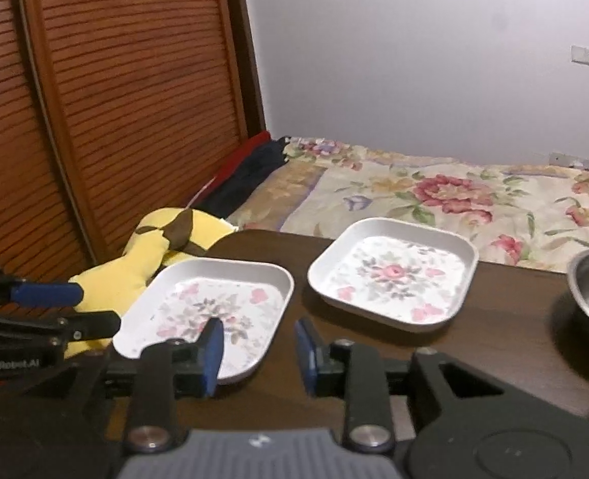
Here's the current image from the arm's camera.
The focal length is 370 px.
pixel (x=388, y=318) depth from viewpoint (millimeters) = 302
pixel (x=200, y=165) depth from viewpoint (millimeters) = 1136
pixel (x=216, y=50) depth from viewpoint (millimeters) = 1101
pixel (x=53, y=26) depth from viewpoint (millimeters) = 579
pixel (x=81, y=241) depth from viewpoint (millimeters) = 794
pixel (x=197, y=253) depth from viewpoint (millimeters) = 609
